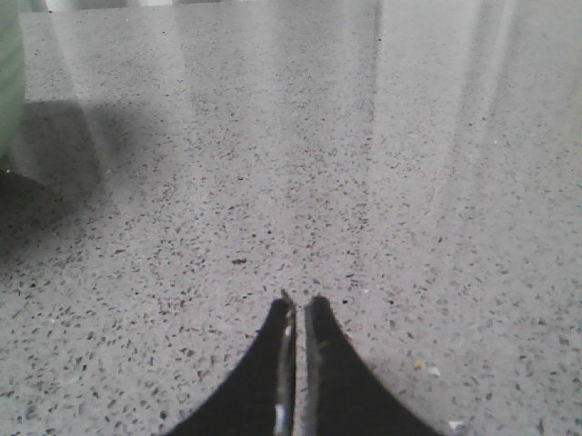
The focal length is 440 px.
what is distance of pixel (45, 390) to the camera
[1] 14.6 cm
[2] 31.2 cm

1

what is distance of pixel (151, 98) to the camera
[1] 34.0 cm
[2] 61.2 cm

1

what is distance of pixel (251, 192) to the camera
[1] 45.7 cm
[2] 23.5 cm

2

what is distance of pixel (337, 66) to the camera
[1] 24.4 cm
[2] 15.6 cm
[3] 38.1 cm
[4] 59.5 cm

3

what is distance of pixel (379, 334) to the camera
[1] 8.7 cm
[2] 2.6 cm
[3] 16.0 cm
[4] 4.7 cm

3

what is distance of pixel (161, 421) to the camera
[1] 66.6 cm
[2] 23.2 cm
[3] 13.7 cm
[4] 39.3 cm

3

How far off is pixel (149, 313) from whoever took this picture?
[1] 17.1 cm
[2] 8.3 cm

1

